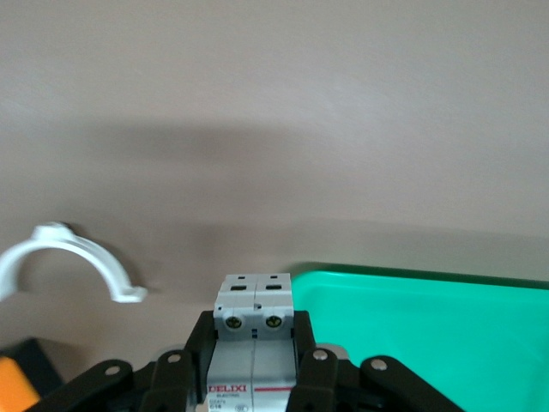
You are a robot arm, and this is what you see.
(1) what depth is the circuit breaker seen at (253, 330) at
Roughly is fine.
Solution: 6 inches
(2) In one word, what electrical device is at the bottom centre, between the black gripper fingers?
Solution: Breaker
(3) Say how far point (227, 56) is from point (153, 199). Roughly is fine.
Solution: 6 inches
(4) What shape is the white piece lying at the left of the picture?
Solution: A curved arch
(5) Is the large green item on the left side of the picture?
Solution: No, it isn't
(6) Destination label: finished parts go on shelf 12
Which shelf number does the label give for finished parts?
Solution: The label says shelf 12.
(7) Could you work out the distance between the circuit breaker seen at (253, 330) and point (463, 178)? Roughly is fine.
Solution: 10 inches
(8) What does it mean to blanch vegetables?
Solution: Boil briefly, then cool quickly
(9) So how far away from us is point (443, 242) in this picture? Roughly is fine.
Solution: 13 inches
